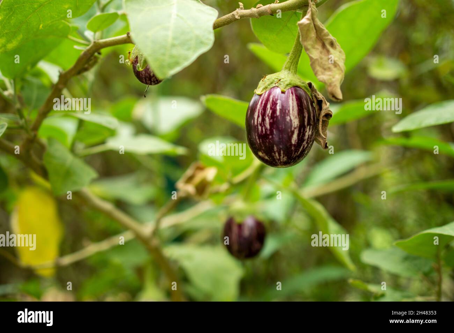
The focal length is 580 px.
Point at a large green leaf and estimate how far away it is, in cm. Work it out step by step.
Pixel: (143, 145)
Opposite edges: (105, 142), (185, 148)
Size in pixels = √((185 - 105)² + (148 - 142)²) = 80 px
True size ≈ 8.8 cm
Depth = focal length × true size / size in pixels = 580 × 8.8 / 80 = 63.8 cm
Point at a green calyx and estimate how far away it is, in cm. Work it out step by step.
Pixel: (286, 73)
Opposite edges: (260, 94), (302, 46)
Size in pixels = √((302 - 260)² + (94 - 46)²) = 64 px
True size ≈ 4.7 cm
Depth = focal length × true size / size in pixels = 580 × 4.7 / 64 = 42.6 cm
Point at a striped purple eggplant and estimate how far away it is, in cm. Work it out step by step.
Pixel: (280, 125)
Opposite edges: (275, 166), (287, 89)
Size in pixels = √((287 - 275)² + (166 - 89)²) = 78 px
True size ≈ 5.6 cm
Depth = focal length × true size / size in pixels = 580 × 5.6 / 78 = 41.6 cm
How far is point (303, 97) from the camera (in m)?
0.422
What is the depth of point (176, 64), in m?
0.361
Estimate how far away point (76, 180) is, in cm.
53.5
